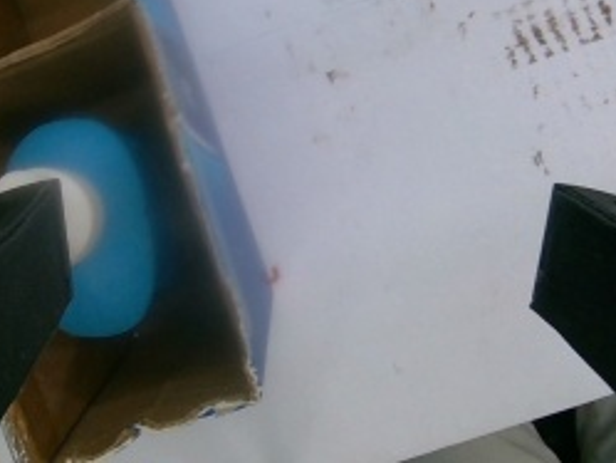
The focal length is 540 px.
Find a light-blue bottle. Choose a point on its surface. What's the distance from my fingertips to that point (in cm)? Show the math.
Where the fingertips would meet: pixel (293, 202), depth ≈ 11.4 cm
Light-blue bottle: pixel (102, 229), depth ≈ 17.6 cm
Forward = object depth - fingertip depth = 17.6 - 11.4 = 6.2 cm
Right of the fingertips ≈ -5.7 cm
Down from the fingertips ≈ 1.3 cm
Distance = √(forward² + right² + down²) = √(6.2² + (-5.7)² + 1.3²) = 8.5 cm
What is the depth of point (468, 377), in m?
0.352
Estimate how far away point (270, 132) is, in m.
0.354
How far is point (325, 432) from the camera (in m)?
0.357
